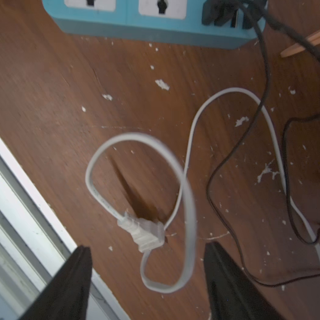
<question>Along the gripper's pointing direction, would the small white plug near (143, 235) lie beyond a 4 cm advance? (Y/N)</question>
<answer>Y</answer>
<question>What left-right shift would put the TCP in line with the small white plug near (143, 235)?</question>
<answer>0.5 cm to the right</answer>
